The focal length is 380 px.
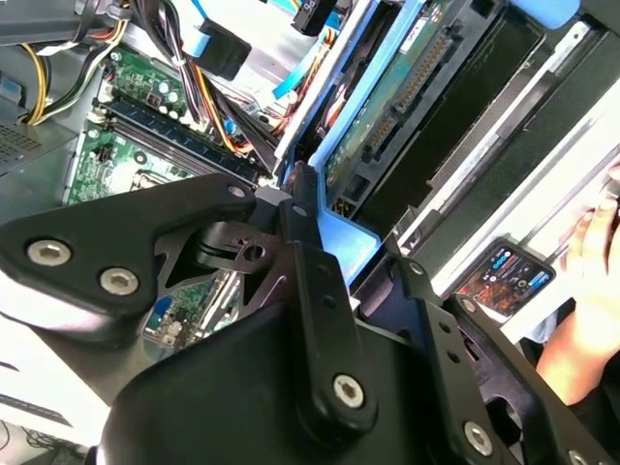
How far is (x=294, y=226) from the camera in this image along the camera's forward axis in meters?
0.105

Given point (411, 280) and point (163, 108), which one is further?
point (163, 108)

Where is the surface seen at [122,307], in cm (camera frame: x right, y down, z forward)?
(-3.0, 1.3, 6.2)

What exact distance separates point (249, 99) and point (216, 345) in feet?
0.953

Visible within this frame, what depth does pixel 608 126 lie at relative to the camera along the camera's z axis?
1.095 ft

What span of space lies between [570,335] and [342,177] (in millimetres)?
450

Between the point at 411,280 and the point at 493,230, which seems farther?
the point at 493,230

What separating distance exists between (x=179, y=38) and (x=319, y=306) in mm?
234

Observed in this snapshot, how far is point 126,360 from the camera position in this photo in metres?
0.065

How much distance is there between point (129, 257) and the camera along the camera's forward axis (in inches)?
2.80

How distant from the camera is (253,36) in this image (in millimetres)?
307

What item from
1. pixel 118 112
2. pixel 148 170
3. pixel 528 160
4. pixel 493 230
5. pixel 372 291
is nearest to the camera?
pixel 372 291

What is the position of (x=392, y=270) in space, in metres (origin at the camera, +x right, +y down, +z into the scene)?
(0.027, 0.013, 0.125)

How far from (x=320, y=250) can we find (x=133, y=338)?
46mm

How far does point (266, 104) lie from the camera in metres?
0.278

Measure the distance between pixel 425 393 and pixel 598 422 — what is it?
0.594m

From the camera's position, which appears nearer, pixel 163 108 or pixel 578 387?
pixel 163 108

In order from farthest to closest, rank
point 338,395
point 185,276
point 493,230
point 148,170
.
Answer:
point 493,230 > point 148,170 > point 185,276 > point 338,395

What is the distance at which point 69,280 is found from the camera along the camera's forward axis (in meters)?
0.061

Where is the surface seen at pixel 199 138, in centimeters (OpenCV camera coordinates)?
(-9.2, -7.8, 32.2)

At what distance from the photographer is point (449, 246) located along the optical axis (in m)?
0.195

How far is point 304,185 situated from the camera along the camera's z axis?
0.437ft

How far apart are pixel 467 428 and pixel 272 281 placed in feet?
0.171
